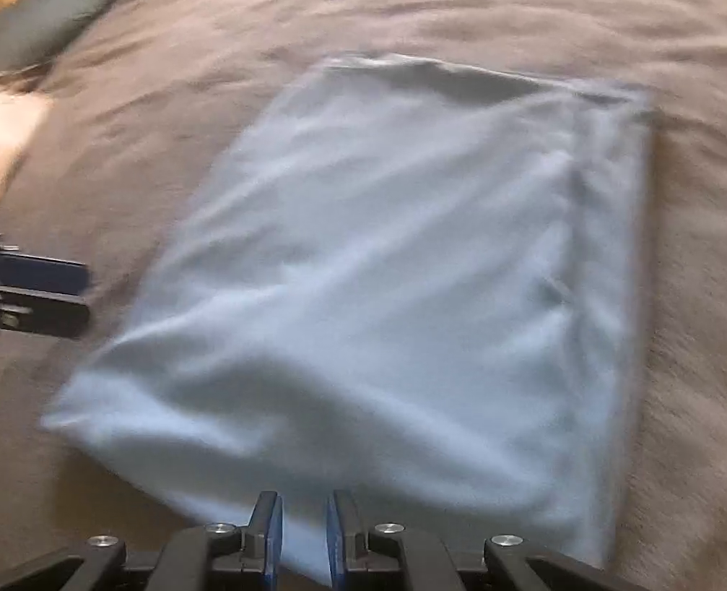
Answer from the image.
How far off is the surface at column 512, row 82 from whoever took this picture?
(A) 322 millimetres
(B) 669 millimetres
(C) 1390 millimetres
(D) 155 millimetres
A
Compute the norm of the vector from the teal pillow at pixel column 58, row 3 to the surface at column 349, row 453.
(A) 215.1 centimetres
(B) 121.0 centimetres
B
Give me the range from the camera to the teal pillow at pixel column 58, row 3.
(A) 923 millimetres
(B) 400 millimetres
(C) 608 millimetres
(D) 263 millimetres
A
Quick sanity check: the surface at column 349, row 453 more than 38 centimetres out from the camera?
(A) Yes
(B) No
B
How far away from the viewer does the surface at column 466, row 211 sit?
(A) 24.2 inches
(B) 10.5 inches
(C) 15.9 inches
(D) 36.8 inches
B
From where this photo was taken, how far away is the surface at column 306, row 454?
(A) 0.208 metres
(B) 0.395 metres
A
